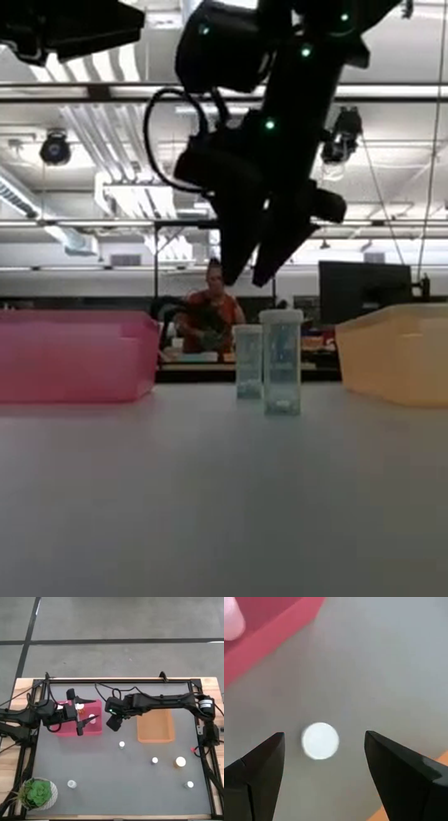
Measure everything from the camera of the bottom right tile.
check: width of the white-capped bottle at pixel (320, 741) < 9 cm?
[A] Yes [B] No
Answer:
A
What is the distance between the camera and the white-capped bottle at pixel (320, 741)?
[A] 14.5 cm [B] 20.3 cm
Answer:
B
